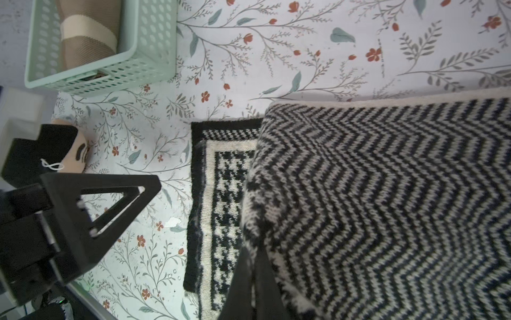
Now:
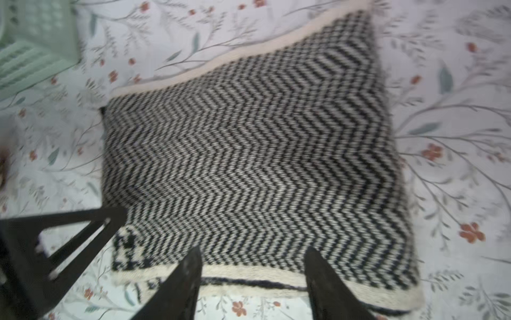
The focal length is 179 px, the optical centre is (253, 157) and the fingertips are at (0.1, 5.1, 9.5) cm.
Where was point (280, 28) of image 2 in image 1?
[393, 86]
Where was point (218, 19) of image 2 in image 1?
[324, 65]
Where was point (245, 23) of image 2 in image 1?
[354, 73]
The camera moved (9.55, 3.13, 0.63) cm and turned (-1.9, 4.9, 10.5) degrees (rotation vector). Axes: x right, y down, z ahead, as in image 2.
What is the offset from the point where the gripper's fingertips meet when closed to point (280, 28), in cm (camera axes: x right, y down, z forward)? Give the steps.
Match in image 1: (393, 86)
Lens distortion: small
Corrected for the turn = (393, 86) rotated by (1.9, -4.9, -10.5) degrees = (357, 61)
Parallax in x = 357 - 280 = 77 px
Pixels from centre = 357 - 253 = 104 px
Depth = (focal length * move right - pixels from centre * move ahead) / parallax = (179 * 9.55 - 104 * 0.63) / 77 = (1709.45 - 65.52) / 77 = 1643.93 / 77 = 21.3 cm
Right of the camera: about 3.2 cm
Down from the camera: about -14.2 cm
From the fingertips = (right, down, depth) - fingertips = (3.2, -14.2, 21.3) - (0.1, 5.1, 9.5) = (3.1, -19.3, 11.8) cm
Between the fingers? no
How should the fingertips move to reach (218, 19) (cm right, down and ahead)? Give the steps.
Match in image 1: (324, 65)
Lens distortion: small
Corrected for the turn = (324, 65) rotated by (1.9, -4.9, -10.5) degrees = (290, 50)
Parallax in x = 290 - 218 = 72 px
Pixels from centre = 290 - 253 = 37 px
Depth = (focal length * move right - pixels from centre * move ahead) / parallax = (179 * 9.55 - 37 * 0.63) / 72 = (1709.45 - 23.31) / 72 = 1686.14 / 72 = 23.4 cm
Right of the camera: about -4.6 cm
Down from the camera: about -16.7 cm
From the fingertips = (right, down, depth) - fingertips = (-4.6, -16.7, 23.4) - (0.1, 5.1, 9.5) = (-4.7, -21.8, 13.9) cm
Between the fingers? no
